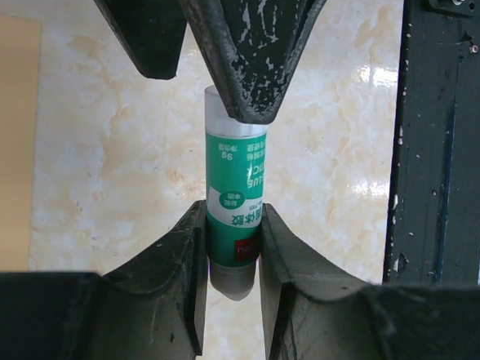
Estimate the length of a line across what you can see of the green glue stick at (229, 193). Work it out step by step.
Physical span ≈ 1.8 cm
Edge pixels: (206, 193), (262, 193)
Span in the image = 262 − 206 = 56 px
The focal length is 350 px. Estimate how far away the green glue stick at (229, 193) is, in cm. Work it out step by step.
Distance = focal length × physical span ÷ span in the image = 350 × 1.8 ÷ 56 = 11.2 cm
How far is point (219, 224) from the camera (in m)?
0.117
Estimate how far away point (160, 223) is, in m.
0.273
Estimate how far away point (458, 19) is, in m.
0.348
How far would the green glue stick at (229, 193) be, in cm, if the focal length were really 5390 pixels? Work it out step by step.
Distance = focal length × physical span ÷ span in the image = 5390 × 1.8 ÷ 56 = 173.2 cm
